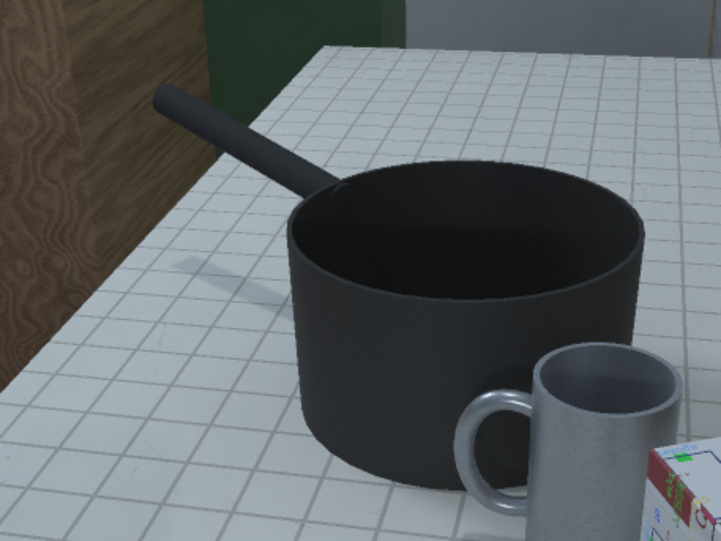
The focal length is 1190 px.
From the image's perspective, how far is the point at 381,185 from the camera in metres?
0.756

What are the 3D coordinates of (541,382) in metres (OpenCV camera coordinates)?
(0.085, 0.052, 0.557)

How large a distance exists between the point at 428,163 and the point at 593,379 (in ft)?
0.758

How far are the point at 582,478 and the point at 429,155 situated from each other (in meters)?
0.613

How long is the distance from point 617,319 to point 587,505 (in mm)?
131

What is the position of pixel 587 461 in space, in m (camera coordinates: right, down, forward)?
(0.100, 0.084, 0.523)

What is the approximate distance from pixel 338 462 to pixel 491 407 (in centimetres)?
13.6

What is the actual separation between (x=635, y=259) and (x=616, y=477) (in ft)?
0.482

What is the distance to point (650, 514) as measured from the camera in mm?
338

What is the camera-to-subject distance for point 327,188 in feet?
2.382

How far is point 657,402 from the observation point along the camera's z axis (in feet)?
1.842

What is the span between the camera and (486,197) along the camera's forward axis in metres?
0.768

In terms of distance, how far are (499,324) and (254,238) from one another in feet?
1.276

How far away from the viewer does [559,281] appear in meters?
0.764

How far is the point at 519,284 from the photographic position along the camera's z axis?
78.3cm

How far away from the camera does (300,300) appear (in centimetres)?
65.3

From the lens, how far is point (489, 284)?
0.792 metres

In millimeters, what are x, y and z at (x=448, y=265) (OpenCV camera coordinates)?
(58, -3, 790)

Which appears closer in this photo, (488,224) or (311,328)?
(311,328)
